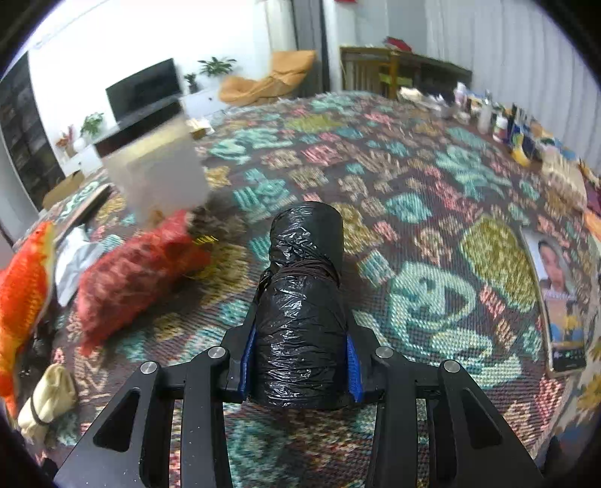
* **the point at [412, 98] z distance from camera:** 62 cm
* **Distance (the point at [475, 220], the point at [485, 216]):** 2 cm
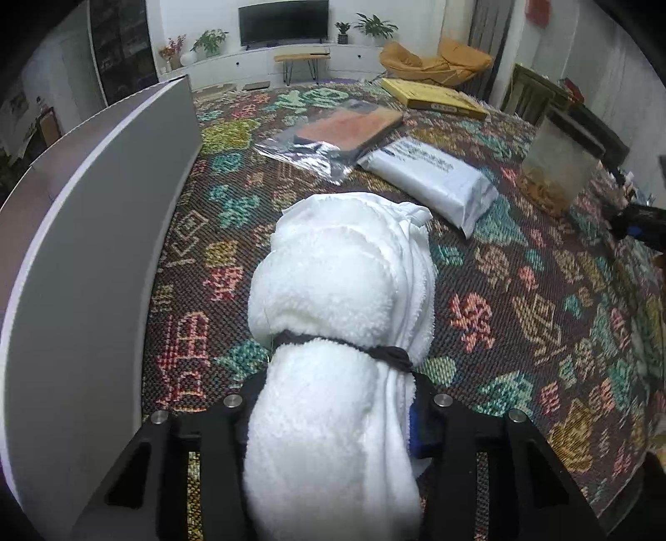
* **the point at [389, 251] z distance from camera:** 10 cm
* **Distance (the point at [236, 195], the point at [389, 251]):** 15 cm
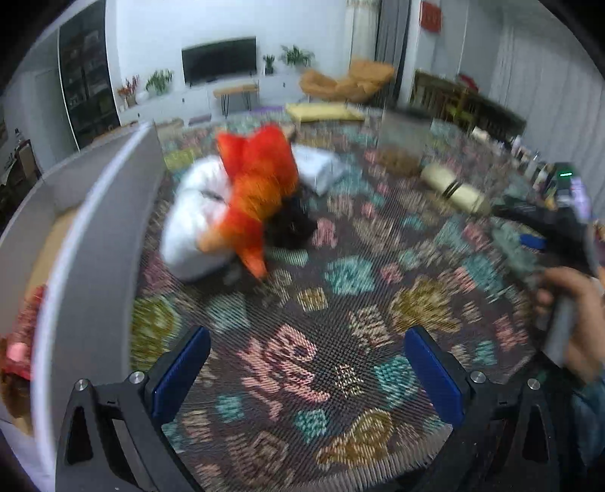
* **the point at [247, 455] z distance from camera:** 12 cm
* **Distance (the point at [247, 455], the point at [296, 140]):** 48 cm
